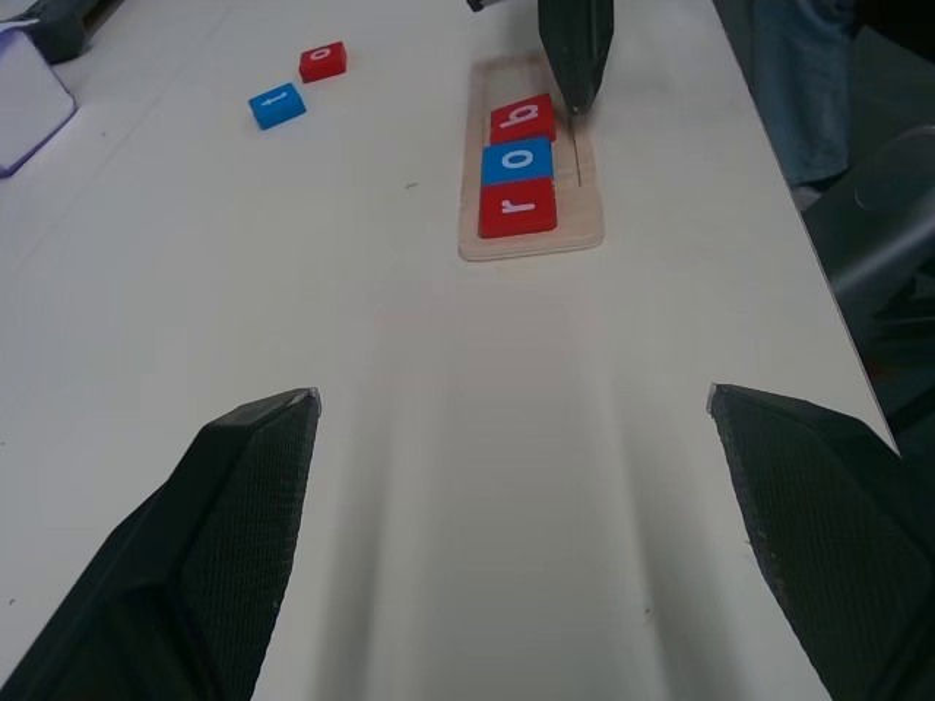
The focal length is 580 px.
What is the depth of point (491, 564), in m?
0.179
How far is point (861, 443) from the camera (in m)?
0.072
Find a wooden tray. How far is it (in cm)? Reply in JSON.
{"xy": [501, 81], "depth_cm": 35.8}
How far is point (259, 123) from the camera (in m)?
0.394
